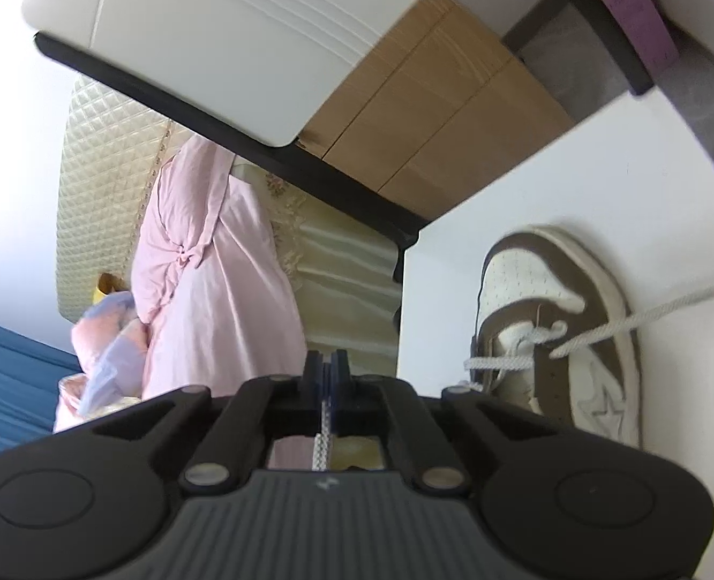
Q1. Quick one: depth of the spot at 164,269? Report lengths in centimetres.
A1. I'd estimate 83.1 cm.

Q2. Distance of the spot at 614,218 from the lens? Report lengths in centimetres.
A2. Approximately 25.7 cm.

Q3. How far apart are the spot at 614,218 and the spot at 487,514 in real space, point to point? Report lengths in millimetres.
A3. roughly 285 mm

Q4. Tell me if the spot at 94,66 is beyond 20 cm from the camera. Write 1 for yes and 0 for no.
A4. 1

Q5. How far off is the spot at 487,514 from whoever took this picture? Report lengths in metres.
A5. 0.051 m from the camera.

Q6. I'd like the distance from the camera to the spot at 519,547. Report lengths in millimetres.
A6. Around 44 mm.

